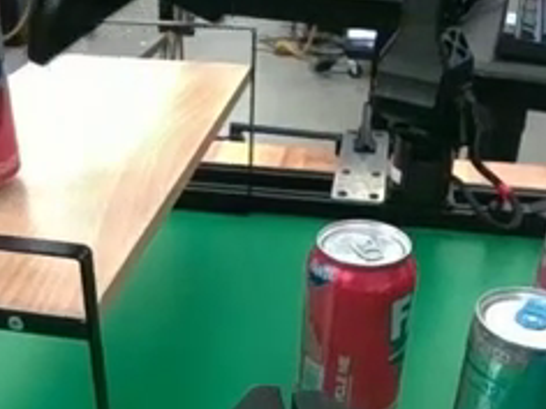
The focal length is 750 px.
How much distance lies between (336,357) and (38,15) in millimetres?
256

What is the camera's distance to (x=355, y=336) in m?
0.43

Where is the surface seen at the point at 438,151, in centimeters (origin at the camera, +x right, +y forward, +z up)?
(15.1, 71.2, 4.7)

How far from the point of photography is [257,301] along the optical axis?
1.991 feet

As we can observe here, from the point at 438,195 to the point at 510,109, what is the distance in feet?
1.13

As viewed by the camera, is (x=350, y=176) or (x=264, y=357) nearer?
(x=264, y=357)

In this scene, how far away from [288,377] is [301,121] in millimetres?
2981

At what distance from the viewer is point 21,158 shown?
47.3cm

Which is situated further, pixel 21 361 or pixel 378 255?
pixel 21 361

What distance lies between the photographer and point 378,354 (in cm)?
43.9

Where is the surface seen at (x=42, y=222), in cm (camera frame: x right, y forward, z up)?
(-12.4, 39.6, -1.0)

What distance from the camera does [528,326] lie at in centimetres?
35.0

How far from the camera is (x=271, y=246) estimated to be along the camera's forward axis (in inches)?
27.10

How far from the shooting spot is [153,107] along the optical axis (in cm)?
56.8

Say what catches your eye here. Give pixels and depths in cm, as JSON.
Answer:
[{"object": "shelf", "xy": [100, 132], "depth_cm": 51.9}]

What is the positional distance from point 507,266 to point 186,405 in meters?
0.33

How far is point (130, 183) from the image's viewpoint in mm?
446

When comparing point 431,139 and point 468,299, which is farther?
point 431,139
